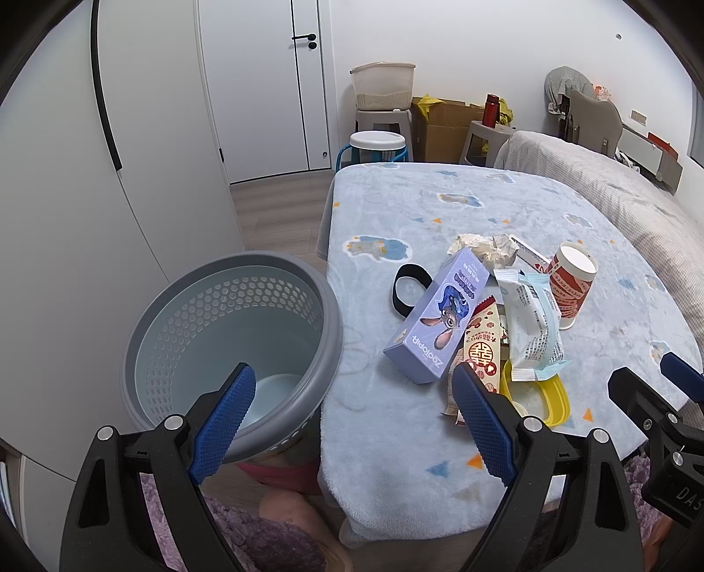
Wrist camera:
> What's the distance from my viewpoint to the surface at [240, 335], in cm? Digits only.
41.5
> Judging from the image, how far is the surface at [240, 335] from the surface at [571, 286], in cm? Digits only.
46.4
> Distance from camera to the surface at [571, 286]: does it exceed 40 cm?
no
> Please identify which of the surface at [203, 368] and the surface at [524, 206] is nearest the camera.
surface at [203, 368]
